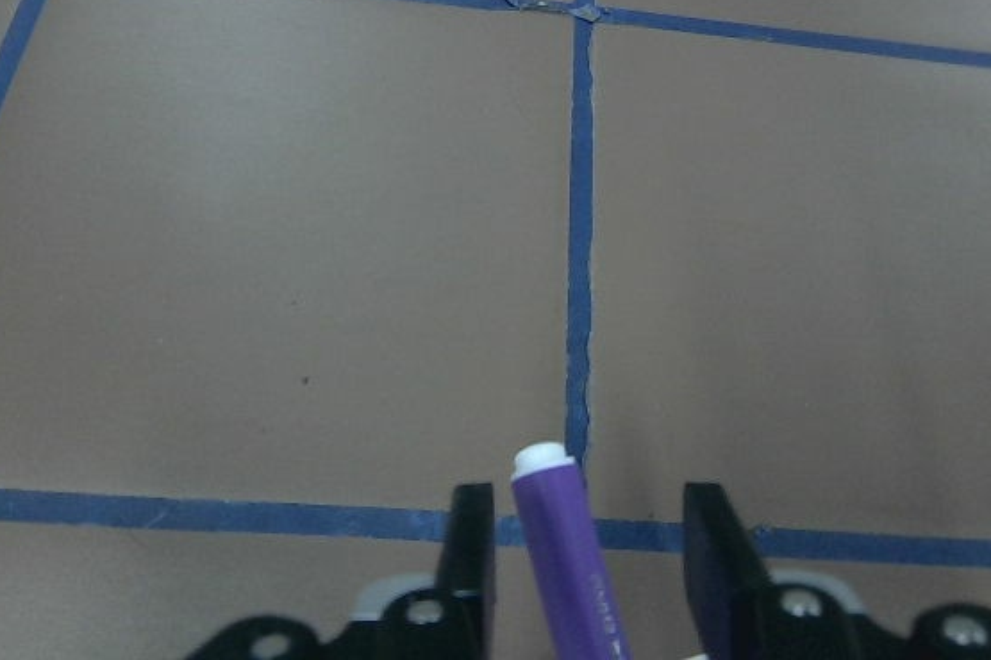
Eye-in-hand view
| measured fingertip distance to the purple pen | 2 centimetres. |
